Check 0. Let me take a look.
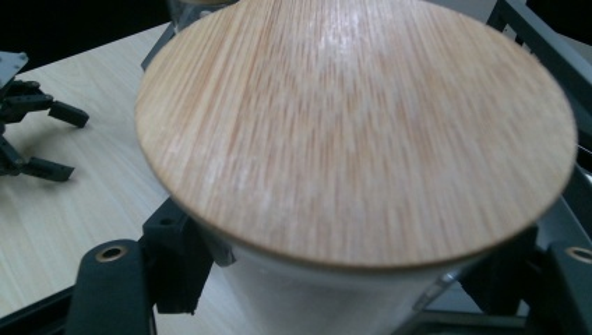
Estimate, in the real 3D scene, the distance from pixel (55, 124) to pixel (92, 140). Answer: My estimate is 68 millimeters.
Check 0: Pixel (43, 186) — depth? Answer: 329 millimeters from the camera.
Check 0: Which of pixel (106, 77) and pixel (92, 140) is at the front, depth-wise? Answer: The nearer one is pixel (92, 140).
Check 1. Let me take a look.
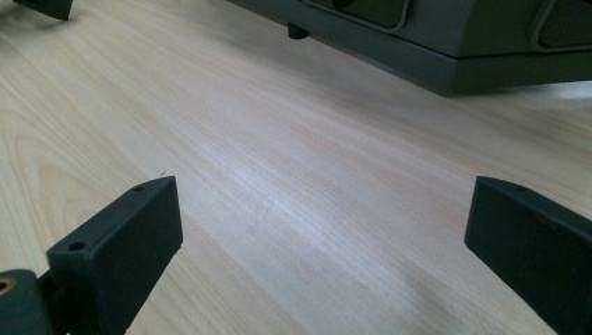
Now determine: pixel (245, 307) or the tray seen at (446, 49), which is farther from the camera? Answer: The farther one is the tray seen at (446, 49).
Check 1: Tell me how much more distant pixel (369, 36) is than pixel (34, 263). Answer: Pixel (369, 36) is 43 millimeters farther back.
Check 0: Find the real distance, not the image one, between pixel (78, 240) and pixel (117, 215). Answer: Straight line: 39 millimeters.
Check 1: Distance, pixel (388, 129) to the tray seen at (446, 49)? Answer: About 46 millimeters.
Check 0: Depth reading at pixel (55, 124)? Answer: Roughly 394 millimeters.
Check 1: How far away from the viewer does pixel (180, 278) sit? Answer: 123 millimeters from the camera.
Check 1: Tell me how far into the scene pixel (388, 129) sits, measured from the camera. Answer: It's about 165 millimeters away.
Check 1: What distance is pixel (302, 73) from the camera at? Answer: 200 millimeters or so.
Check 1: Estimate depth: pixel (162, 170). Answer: Around 159 millimeters.
